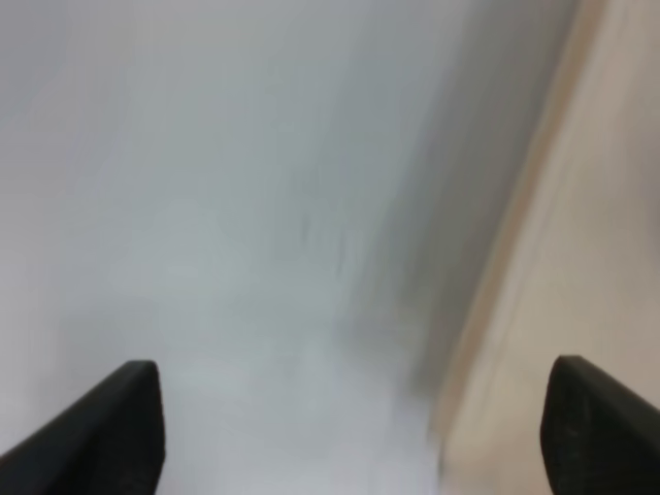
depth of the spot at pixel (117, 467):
10 centimetres
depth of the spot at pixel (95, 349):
32 centimetres
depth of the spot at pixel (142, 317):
31 centimetres
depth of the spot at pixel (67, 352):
32 centimetres
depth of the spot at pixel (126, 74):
29 centimetres
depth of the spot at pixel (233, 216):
30 centimetres
